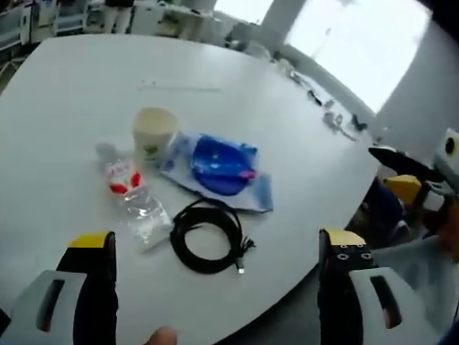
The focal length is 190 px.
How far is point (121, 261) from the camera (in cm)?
20.0
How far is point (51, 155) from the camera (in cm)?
25.0
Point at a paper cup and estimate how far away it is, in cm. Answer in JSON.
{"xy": [155, 125], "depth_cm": 30.1}
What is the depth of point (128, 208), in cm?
22.0
